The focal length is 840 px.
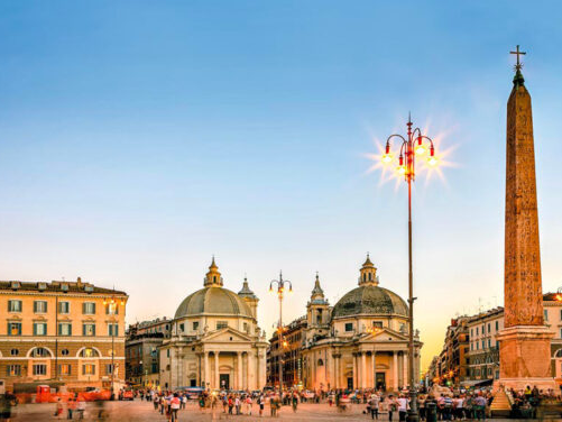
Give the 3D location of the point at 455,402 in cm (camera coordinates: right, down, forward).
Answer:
(728, 796, 3476)

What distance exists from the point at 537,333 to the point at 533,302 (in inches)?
50.7

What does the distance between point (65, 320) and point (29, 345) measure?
11.5 ft

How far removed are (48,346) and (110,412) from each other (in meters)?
28.9

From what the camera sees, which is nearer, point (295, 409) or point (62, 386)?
point (295, 409)

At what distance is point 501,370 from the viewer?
35.7 m

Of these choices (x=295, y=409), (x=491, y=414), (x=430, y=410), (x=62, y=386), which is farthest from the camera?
(x=62, y=386)

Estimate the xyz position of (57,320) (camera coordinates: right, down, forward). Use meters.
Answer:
(-18.97, 9.30, 71.94)

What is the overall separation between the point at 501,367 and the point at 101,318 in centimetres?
4542

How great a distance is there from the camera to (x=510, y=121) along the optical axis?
36.0m

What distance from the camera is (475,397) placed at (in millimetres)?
33687

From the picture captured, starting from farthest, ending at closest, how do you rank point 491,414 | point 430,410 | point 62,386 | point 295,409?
point 62,386, point 295,409, point 491,414, point 430,410

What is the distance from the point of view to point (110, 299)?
71.8m

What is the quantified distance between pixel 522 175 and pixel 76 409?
21857mm

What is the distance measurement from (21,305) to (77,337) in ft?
17.6

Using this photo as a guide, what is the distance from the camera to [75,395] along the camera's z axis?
53253mm

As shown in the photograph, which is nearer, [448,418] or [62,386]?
[448,418]

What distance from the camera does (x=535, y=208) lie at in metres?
35.0

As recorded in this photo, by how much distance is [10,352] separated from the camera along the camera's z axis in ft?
230

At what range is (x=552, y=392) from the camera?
3420 cm

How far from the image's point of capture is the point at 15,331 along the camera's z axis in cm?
7046

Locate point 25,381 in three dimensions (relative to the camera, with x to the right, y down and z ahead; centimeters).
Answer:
(-1884, 1253, 6241)

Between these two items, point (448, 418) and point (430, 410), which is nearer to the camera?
point (430, 410)
